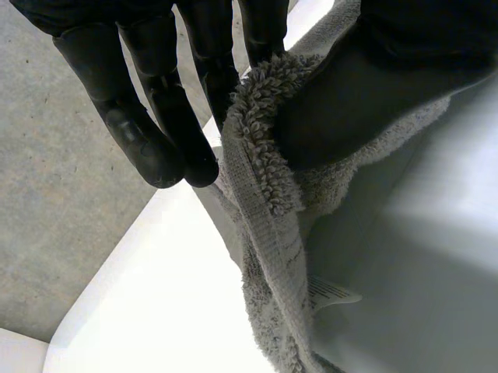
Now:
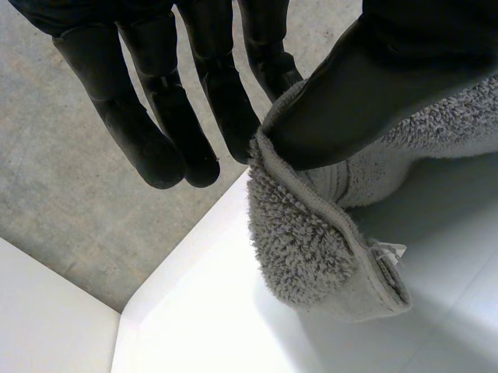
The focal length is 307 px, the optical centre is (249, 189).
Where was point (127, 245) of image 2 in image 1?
[46, 270]
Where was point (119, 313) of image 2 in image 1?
[47, 343]
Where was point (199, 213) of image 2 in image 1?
[124, 224]
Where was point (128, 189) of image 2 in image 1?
[37, 210]
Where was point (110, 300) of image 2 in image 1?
[35, 331]
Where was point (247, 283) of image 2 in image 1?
[153, 307]
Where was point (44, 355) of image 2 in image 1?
out of view
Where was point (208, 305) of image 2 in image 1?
[120, 333]
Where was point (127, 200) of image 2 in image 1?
[38, 223]
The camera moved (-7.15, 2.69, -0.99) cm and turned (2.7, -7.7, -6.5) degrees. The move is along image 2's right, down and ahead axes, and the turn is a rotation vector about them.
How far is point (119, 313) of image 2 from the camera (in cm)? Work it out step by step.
In image 1: (47, 343)
Lens distortion: small
With the camera's turn undone = (47, 343) rotated by (-2.7, 7.7, 6.5) degrees = (82, 328)
Disparity in x = 82 − 119 = -37 px
Pixels from centre = 82 − 249 = -167 px
Depth = (focal length × move right − pixels from centre × move ahead) ÷ disparity = (307 × (-7.15) − (-167) × (-0.99)) ÷ (-37) = (-2195.05 − 165.33) ÷ (-37) = -2360.38 ÷ (-37) = 63.8 cm
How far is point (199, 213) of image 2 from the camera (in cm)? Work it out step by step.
In image 1: (124, 224)
Lens distortion: small
With the camera's turn undone = (124, 224) rotated by (-2.7, 7.7, 6.5) degrees = (165, 225)
Disparity in x = 165 − 199 = -34 px
Pixels from centre = 165 − 249 = -84 px
Depth = (focal length × move right − pixels from centre × move ahead) ÷ disparity = (307 × (-7.15) − (-84) × (-0.99)) ÷ (-34) = (-2195.05 − 83.16) ÷ (-34) = -2278.21 ÷ (-34) = 67.0 cm
